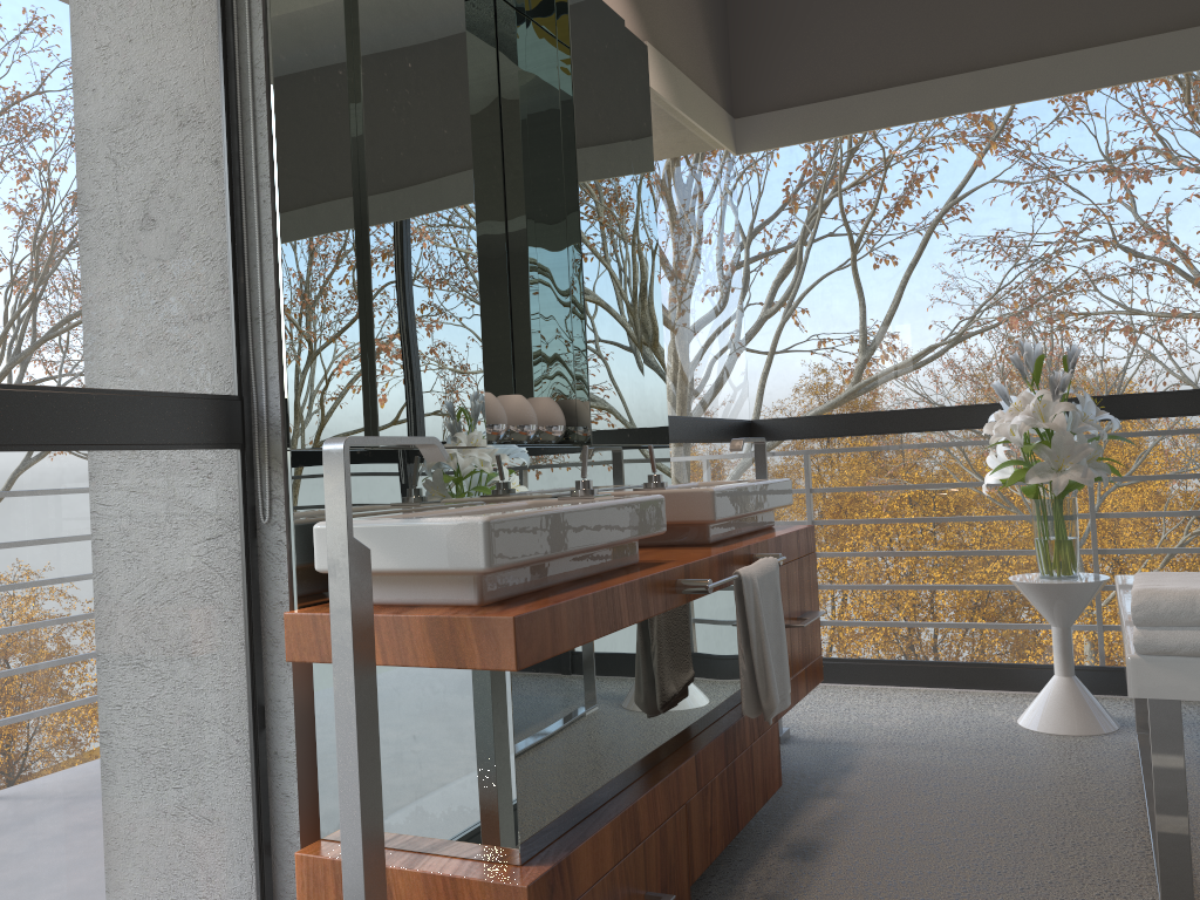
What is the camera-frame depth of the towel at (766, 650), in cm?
241.7
